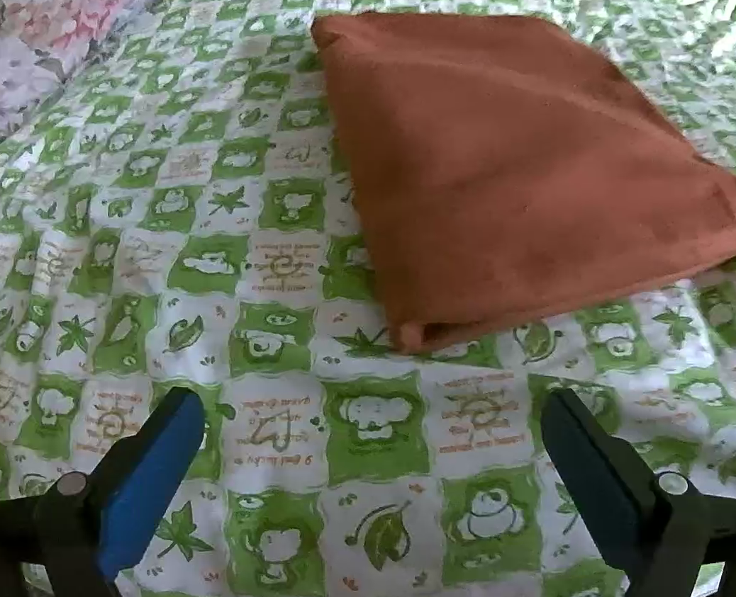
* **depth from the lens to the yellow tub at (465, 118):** No yellow tub visible.
